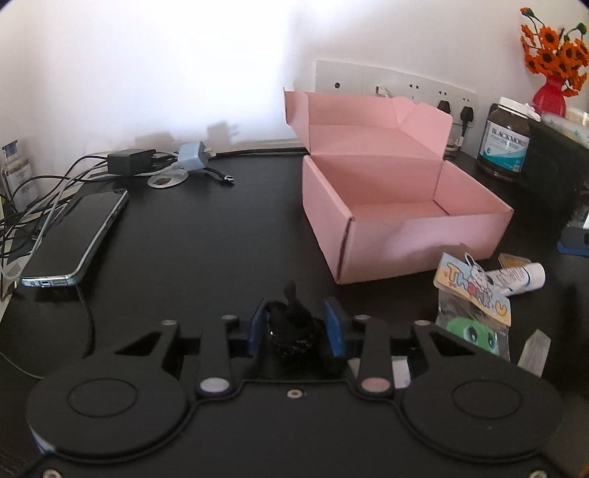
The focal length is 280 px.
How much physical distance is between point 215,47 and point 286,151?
21.4cm

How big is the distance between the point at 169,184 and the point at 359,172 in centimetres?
23.4

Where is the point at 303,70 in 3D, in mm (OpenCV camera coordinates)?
(15, -284, 401)

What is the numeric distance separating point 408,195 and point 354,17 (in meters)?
0.34

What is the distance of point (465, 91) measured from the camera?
47.8 cm

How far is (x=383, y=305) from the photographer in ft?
0.61

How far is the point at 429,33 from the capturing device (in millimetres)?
392

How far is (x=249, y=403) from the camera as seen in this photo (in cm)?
5.4

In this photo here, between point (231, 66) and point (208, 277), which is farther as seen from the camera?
point (231, 66)

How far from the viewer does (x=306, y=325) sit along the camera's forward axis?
0.451ft

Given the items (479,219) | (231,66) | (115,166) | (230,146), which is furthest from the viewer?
(230,146)

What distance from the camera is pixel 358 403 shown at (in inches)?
2.12

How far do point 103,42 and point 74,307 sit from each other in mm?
407

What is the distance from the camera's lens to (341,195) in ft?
0.94

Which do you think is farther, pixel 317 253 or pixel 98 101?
pixel 98 101

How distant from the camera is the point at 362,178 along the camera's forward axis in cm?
27.9

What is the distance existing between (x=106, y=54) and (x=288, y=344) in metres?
0.48

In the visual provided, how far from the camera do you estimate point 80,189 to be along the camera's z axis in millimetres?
319

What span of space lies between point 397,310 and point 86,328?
8.78 inches

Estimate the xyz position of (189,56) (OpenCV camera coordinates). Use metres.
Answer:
(-0.166, -0.289, 0.340)

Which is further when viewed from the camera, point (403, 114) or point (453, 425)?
point (403, 114)

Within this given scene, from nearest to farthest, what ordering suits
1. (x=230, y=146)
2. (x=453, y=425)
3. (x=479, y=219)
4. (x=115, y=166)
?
1. (x=453, y=425)
2. (x=479, y=219)
3. (x=115, y=166)
4. (x=230, y=146)

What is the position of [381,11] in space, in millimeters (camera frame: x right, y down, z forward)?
(159, -418, 357)
